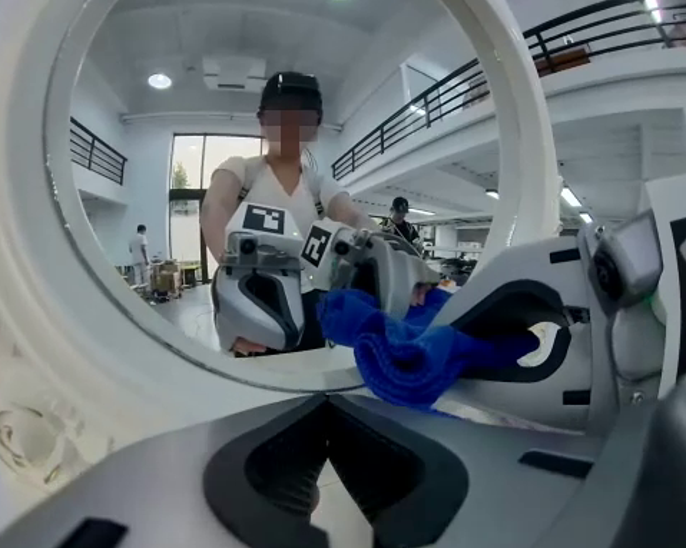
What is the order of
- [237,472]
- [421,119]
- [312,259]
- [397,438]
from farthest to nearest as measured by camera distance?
[421,119], [312,259], [397,438], [237,472]

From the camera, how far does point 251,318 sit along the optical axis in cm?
17.0

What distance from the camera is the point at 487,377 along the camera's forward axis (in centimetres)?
9.8

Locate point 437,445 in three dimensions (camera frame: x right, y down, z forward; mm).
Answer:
(29, 50, 51)

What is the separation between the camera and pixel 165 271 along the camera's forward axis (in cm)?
440.1

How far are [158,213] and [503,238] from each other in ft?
22.538

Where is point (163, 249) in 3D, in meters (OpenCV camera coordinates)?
(-4.796, -0.735, 4.746)

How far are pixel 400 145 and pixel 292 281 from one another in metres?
4.021

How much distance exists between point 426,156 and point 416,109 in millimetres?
1123

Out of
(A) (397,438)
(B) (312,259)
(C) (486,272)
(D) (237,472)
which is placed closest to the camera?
(D) (237,472)

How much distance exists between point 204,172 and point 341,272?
691.7 centimetres

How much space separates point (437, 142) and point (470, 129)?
56.7 centimetres

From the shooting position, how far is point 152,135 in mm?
4156

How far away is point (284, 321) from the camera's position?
0.176m

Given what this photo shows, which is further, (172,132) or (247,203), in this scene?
(172,132)

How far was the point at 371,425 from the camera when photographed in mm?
70

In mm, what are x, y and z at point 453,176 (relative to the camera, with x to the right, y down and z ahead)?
(1950, -1725, 3498)

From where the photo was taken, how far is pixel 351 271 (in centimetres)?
26.7

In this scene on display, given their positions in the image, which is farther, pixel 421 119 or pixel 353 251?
pixel 421 119

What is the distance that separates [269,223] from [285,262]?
0.052 metres

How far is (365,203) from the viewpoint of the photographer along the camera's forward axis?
5358 mm

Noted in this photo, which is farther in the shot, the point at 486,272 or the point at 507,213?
the point at 507,213

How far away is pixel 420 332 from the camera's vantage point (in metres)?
0.108
